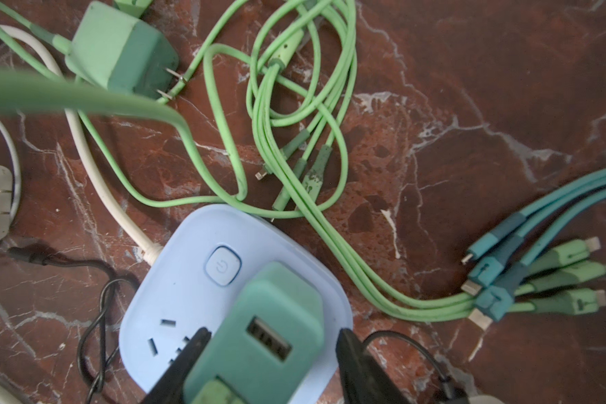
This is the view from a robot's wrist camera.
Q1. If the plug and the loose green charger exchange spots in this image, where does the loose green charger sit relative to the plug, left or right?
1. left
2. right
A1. 2

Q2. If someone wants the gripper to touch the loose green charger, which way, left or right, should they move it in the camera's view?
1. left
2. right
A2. 1

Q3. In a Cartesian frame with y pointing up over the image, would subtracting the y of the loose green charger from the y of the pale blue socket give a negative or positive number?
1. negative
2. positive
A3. 1

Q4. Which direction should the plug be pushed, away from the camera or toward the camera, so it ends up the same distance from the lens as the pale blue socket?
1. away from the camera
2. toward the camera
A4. 1

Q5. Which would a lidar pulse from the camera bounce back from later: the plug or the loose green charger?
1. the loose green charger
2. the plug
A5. 1

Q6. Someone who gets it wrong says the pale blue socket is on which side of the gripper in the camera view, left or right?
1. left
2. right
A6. 2

